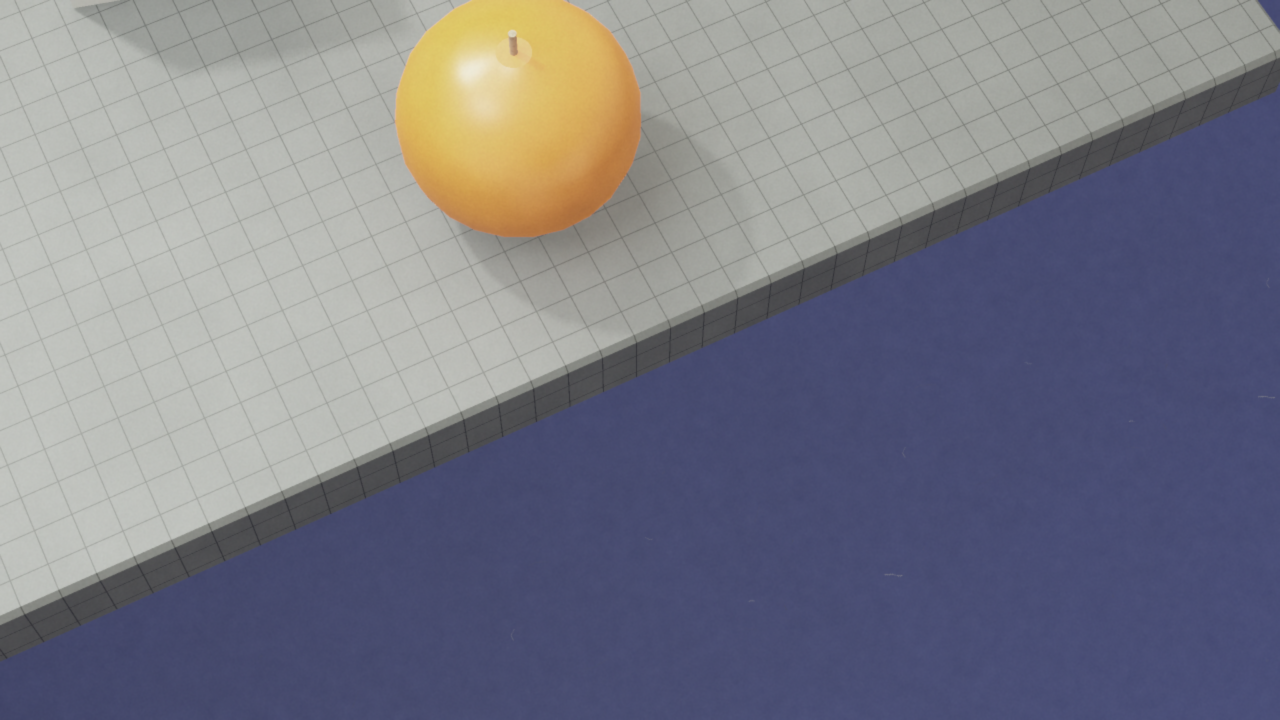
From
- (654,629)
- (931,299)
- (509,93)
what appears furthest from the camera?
(931,299)

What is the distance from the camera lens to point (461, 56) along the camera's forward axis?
0.701 m

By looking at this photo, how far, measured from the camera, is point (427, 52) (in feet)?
2.332

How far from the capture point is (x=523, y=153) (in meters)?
0.697

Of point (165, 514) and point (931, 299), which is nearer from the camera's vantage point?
point (165, 514)

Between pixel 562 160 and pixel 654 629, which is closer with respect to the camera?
pixel 562 160

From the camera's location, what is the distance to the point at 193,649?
1.494 m

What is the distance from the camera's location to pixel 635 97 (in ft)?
2.366

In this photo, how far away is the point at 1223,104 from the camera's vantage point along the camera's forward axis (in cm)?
79.9

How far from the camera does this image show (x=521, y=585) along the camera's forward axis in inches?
59.61

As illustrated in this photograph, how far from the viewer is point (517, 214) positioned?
2.332 ft

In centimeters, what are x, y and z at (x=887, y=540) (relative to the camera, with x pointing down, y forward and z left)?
(12.0, 152.9, -16.4)

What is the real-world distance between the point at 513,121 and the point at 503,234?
0.148ft

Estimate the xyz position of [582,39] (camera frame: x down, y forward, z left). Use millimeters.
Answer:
(-98, 708, 18)

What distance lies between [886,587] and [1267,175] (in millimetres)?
424

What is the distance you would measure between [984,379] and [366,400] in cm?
91.1

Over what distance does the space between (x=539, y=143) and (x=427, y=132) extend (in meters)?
0.036

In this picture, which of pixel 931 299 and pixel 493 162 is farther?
pixel 931 299

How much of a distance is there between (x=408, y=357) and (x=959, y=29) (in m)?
0.221

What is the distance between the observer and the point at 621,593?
151.2cm

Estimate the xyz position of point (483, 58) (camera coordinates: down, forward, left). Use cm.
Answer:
(-9.1, 69.9, 4.7)

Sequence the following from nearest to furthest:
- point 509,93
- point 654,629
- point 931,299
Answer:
point 509,93 → point 654,629 → point 931,299

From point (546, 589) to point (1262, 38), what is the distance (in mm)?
818
